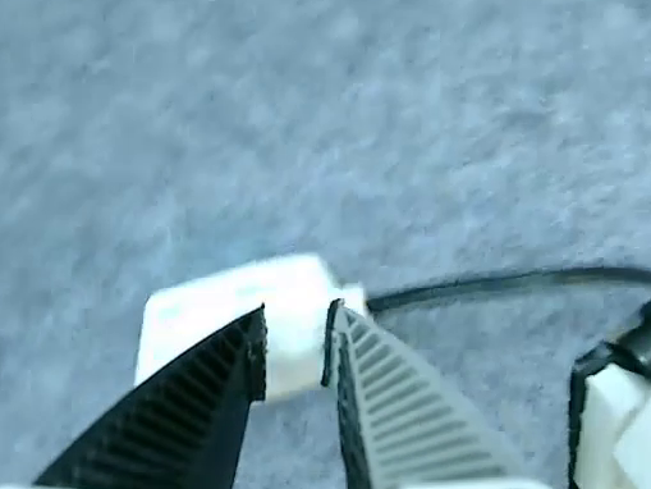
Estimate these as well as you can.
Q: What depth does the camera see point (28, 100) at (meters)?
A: 0.130 m.
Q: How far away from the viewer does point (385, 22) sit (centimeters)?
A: 13.5 cm.
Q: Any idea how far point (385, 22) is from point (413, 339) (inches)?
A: 3.6 in.
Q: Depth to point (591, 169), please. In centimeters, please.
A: 16.1 cm.
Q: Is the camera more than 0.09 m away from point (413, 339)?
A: Yes.
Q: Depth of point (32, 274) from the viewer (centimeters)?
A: 14.9 cm.
